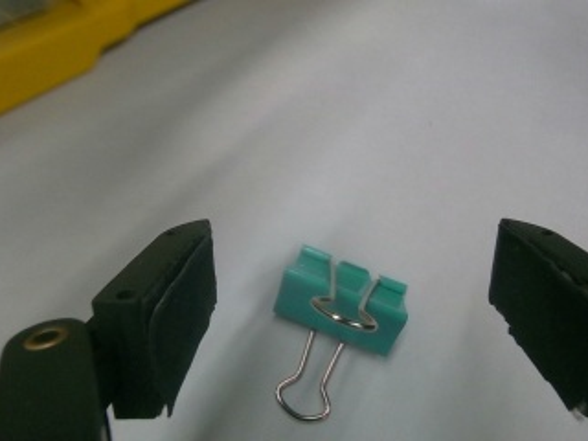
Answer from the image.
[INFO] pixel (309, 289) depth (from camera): 5 inches
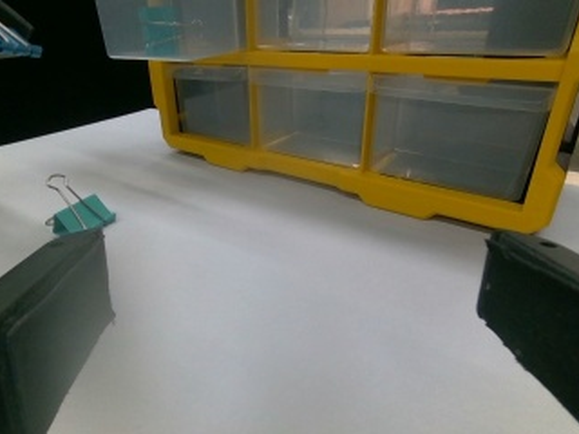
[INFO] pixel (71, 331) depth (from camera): 3 inches
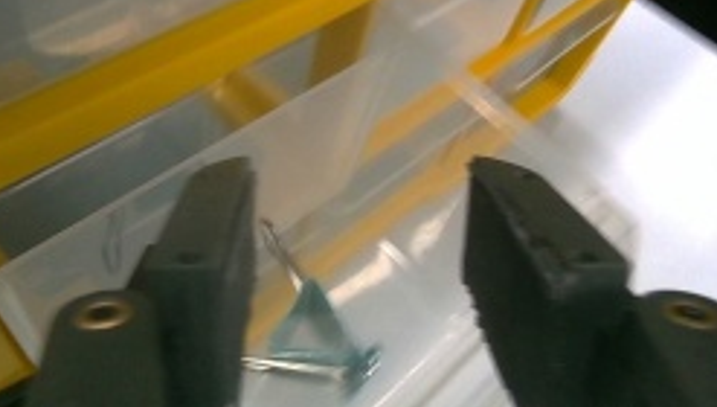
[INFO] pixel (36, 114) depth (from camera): 4 inches
